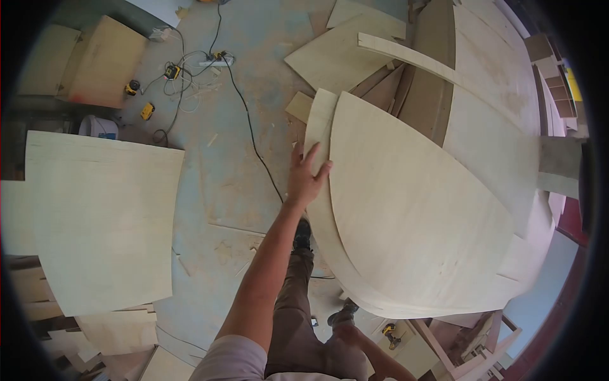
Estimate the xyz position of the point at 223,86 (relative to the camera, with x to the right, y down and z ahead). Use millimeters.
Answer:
(-425, -596, 979)

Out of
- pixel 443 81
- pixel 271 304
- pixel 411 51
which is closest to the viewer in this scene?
pixel 271 304

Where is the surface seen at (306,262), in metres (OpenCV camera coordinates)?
(0.051, 0.367, 0.924)

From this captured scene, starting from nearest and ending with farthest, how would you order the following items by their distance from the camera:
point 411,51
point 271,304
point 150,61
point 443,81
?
point 271,304 < point 411,51 < point 443,81 < point 150,61

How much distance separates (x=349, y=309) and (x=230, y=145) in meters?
1.272

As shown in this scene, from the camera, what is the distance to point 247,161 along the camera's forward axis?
104.9 cm

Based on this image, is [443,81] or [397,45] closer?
[397,45]

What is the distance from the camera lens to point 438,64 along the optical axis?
0.470 metres

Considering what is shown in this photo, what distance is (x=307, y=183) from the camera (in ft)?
1.486

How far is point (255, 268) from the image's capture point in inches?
14.52

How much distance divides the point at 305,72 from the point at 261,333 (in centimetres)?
112.0

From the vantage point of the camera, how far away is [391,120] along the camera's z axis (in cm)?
47.6

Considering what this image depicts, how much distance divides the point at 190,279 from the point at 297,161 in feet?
4.278

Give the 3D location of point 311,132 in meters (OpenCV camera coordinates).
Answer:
(0.041, -0.148, 0.502)

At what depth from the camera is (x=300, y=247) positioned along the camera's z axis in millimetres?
1056

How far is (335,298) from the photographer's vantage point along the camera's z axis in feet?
3.768

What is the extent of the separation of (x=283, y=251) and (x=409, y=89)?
104.8 cm

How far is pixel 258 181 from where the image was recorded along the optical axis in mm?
1059

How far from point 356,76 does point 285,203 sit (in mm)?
892

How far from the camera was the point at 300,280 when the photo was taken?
0.731 m

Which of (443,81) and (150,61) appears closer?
(443,81)

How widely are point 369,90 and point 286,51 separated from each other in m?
0.529

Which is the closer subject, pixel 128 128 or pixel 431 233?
pixel 431 233
